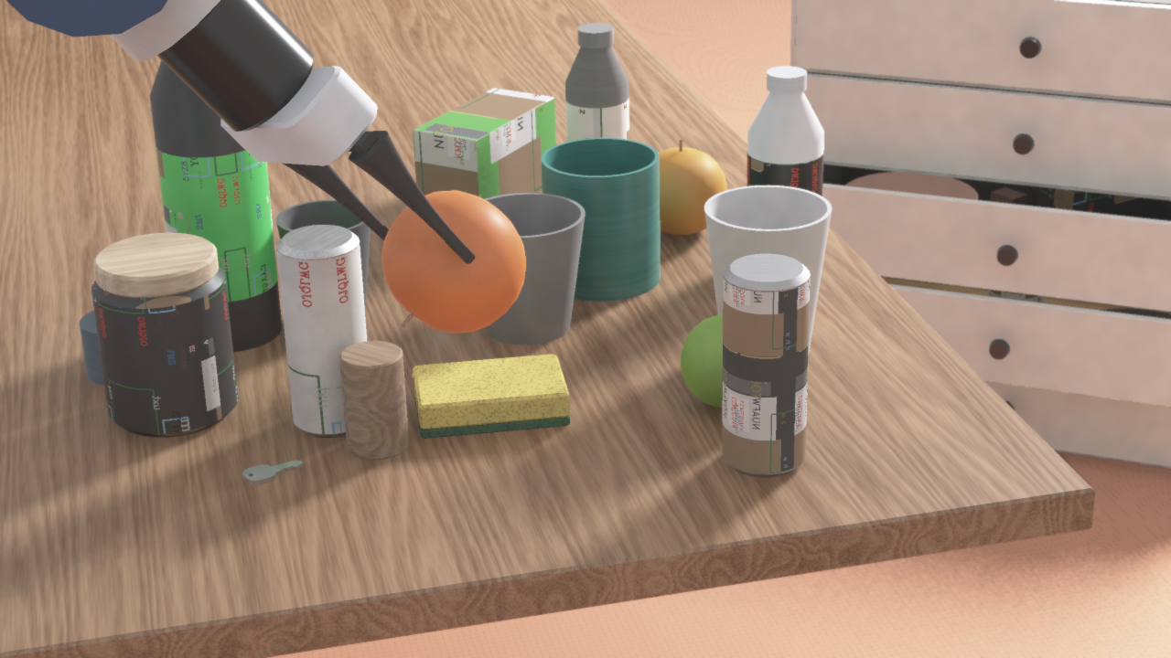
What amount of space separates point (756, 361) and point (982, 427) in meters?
0.187

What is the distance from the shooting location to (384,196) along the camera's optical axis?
1.717 meters

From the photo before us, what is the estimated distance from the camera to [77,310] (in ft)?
4.952

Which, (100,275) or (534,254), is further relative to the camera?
(534,254)

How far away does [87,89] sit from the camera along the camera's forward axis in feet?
6.641

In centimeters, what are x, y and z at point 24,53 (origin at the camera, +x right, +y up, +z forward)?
(-61.1, 30.0, 214.8)

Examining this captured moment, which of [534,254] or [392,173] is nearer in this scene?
[392,173]

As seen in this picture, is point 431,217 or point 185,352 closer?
point 431,217

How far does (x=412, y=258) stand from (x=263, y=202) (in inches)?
13.47

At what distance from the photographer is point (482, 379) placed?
52.19 inches

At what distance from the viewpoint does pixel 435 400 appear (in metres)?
1.298

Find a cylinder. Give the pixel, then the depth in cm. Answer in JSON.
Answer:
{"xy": [374, 399], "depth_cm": 125.8}

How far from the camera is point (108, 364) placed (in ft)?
4.268

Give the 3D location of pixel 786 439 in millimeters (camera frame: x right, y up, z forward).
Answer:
(125, -69, 1230)

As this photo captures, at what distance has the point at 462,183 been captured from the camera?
163.6cm

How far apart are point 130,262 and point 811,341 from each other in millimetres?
483

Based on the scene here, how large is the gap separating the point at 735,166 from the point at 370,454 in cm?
60.5

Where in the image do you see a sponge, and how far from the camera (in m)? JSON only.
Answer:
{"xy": [490, 396], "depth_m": 1.303}

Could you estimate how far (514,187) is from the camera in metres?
1.681
